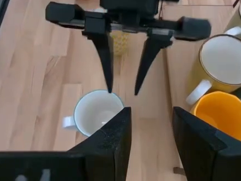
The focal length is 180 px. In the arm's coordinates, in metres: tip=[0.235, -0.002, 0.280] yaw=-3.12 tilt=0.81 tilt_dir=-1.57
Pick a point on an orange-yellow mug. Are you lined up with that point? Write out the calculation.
Orange-yellow mug: pixel (224, 117)
Spot straight below the gripper: (139, 153)
Gap right in the picture ≈ 0.151 m
Gap up in the picture ≈ 0.054 m
Picture right, in the arm's axes = (cos(yaw), sin(yaw)) = (cos(-3.12), sin(-3.12)) = (-1.000, -0.022)
Picture up, in the arm's axes = (-sin(yaw), cos(yaw)) = (0.022, -1.000)
Move = gap right * picture right + gap up * picture up = 0.151 * (-1.000, -0.022) + 0.054 * (0.022, -1.000) = (-0.150, -0.057) m
Target = tip + move = (0.235, -0.002) + (-0.150, -0.057) = (0.085, -0.059) m
Length of the move = sqrt((-0.150)^2 + (-0.057)^2) = 0.160 m
Lined up (within 0.02 m)? 0.160 >= 0.02, so no
